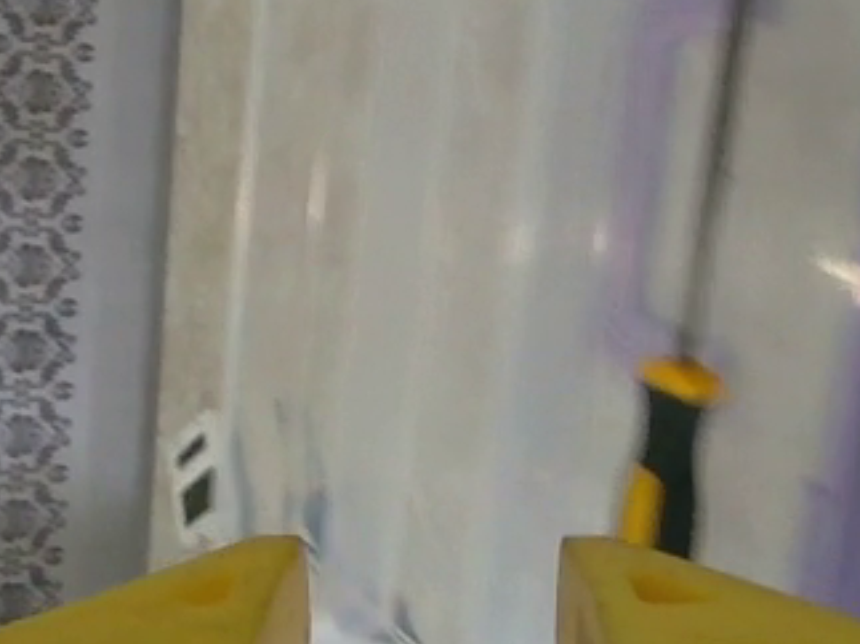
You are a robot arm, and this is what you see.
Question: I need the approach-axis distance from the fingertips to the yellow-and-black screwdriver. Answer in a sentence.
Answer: The gripper's remaining advance to be level with the yellow-and-black screwdriver is 9.5 centimeters.

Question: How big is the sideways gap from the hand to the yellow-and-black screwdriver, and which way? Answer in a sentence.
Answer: Compared with the fingertips, the yellow-and-black screwdriver sits off to the side by 4.7 centimeters right.

